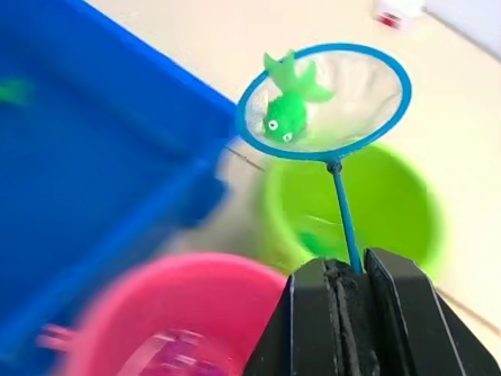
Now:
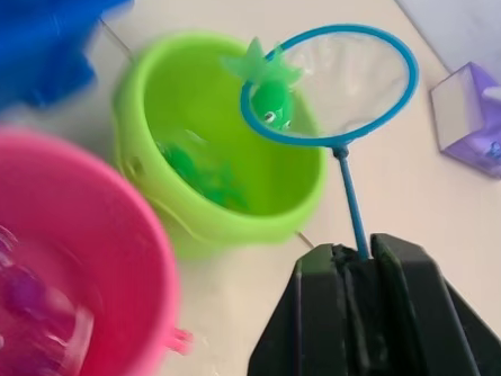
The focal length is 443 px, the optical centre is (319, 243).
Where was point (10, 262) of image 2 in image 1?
[194, 360]
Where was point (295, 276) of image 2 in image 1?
on the gripper
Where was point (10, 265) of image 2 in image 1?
[195, 362]
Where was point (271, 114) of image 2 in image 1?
moved
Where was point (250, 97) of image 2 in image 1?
moved
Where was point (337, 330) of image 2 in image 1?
on the gripper
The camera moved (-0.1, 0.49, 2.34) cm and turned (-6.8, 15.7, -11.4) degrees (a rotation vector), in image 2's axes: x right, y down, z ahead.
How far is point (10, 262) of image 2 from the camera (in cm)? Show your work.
Match in image 1: (194, 360)
Lens distortion: too large to triangulate
Depth by eye ≈ 20.2 cm
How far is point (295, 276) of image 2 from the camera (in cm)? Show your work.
Match in image 1: it moves with the camera, so can't triangulate
Depth by eye ≈ 7.3 cm
